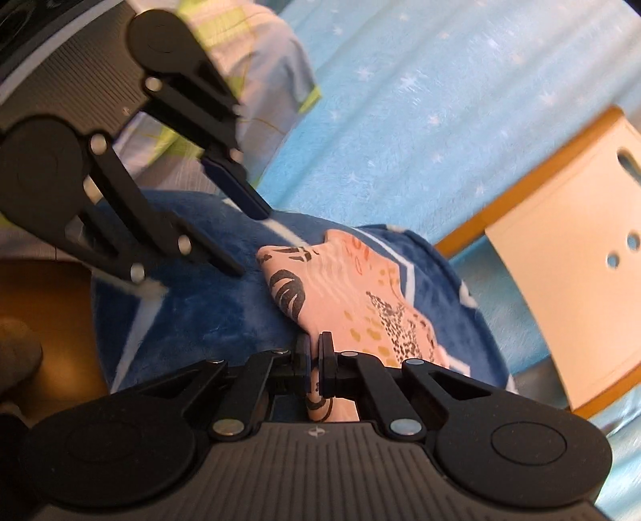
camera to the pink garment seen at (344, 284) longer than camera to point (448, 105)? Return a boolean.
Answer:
False
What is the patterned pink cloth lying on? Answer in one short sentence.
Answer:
It is lying on a dark blue fabric item with white lines.
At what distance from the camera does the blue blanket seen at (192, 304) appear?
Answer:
Around 15.8 centimeters.
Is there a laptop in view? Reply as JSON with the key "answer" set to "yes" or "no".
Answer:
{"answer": "no"}
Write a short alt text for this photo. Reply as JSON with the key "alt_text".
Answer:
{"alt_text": "Black gripper jaws closing on a patterned cloth, with other fabrics and a pale board with holes nearby."}
